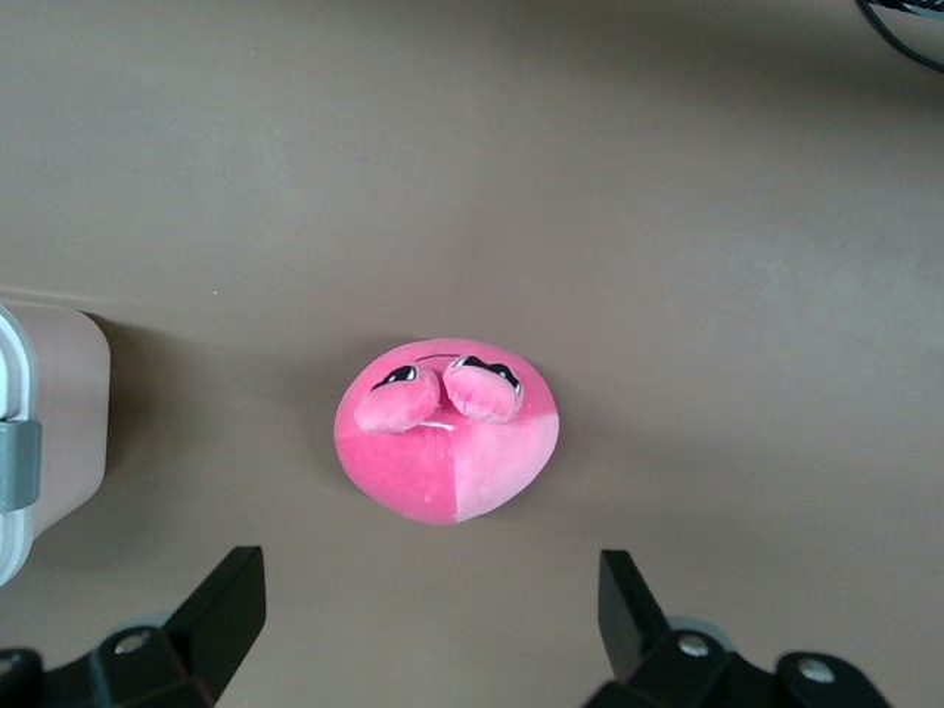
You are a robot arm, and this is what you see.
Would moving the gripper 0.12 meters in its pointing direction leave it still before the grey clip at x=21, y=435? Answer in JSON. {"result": true}
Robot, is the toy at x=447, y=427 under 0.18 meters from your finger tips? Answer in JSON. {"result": false}
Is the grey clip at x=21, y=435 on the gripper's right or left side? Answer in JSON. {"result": "left"}
